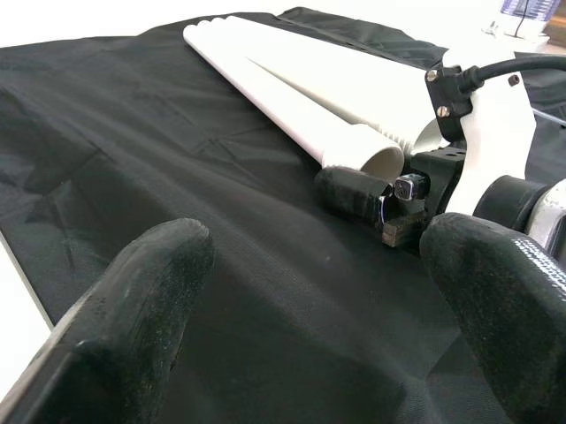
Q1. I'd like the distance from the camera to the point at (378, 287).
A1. approximately 7.1 in

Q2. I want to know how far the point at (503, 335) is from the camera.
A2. approximately 2.7 in

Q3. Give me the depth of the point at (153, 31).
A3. approximately 19.6 in

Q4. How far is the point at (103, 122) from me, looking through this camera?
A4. approximately 11.8 in

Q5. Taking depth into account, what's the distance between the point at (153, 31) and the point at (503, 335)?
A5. approximately 22.0 in

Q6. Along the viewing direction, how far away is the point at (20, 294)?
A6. approximately 6.6 in

